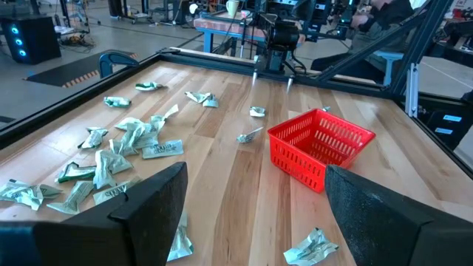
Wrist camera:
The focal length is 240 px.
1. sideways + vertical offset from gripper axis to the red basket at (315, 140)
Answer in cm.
14 to the right, 11 down
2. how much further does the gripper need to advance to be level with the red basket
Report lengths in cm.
33
